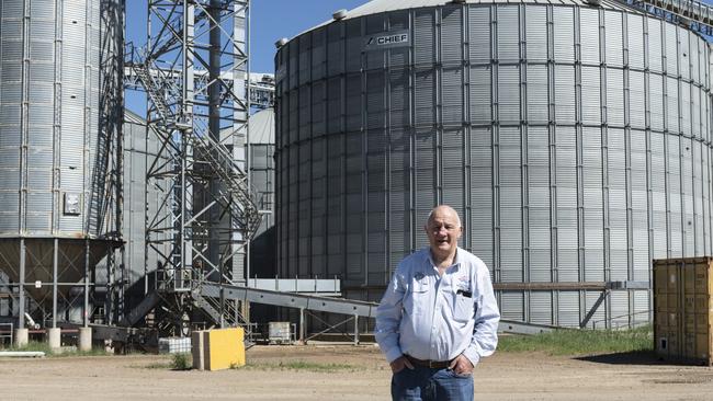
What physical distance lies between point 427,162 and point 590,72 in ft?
33.2

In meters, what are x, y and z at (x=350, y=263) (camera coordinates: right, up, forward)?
(-0.34, -3.54, 55.78)

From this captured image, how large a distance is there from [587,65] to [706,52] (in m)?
11.7

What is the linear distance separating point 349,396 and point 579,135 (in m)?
34.5

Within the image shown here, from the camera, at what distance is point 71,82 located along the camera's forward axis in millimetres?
47281

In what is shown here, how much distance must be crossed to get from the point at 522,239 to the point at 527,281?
87.1 inches

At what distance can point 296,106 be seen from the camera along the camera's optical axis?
60.3 meters

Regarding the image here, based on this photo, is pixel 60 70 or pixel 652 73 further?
pixel 652 73

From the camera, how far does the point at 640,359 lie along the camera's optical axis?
112 ft

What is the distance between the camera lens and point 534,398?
69.8 ft

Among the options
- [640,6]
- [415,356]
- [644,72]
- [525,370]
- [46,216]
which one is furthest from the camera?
[640,6]

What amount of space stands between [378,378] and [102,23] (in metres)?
29.2

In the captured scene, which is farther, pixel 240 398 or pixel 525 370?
pixel 525 370

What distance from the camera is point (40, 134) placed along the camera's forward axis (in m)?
46.4

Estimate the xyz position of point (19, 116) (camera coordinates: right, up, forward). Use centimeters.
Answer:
(-1572, 391, 4631)

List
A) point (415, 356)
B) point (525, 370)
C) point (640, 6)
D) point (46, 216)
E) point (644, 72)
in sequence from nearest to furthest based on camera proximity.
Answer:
1. point (415, 356)
2. point (525, 370)
3. point (46, 216)
4. point (644, 72)
5. point (640, 6)

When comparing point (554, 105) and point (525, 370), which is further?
point (554, 105)

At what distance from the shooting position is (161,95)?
5022 cm

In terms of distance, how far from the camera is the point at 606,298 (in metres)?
52.3

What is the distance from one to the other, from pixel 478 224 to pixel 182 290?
16.2 m

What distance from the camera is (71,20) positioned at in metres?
47.6

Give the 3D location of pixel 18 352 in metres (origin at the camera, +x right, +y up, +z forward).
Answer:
(-13.11, -5.88, 38.50)

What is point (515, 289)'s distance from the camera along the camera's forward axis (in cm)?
5216
